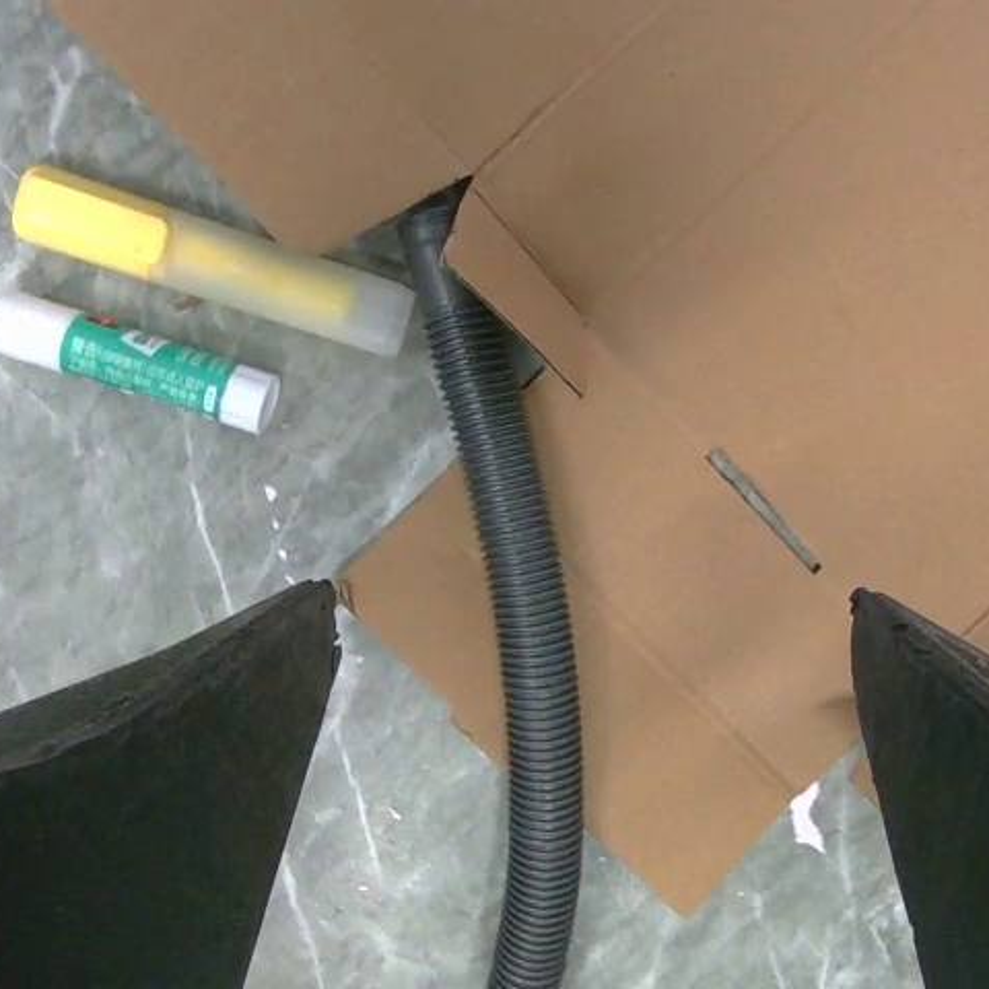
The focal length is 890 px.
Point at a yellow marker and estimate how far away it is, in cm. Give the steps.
Pixel: (79, 217)
Edges: (200, 295), (222, 226)
Span in the image = √((222 - 200)² + (295 - 226)²) = 72 px
Actual span ≈ 2.2 cm
Depth = focal length · actual span / span in the image = 890 · 2.2 / 72 = 27.2 cm
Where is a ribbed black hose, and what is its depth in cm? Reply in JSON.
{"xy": [466, 334], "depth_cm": 27.2}
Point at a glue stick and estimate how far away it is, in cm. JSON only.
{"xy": [42, 334], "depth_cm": 25.8}
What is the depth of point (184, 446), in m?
0.286
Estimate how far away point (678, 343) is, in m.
0.303
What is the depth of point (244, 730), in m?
0.114
